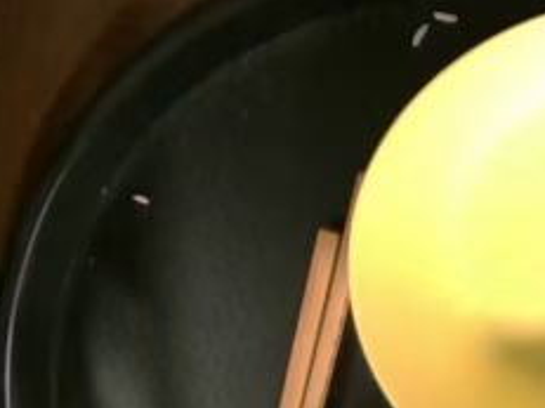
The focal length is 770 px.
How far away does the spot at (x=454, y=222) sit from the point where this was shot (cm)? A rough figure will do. 22 centimeters.
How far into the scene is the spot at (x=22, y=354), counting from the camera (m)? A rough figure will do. 0.30 meters.
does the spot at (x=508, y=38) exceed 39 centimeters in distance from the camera No.
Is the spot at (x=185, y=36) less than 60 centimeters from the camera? Yes.
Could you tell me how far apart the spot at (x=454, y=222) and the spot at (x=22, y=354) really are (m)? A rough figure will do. 0.18 meters.
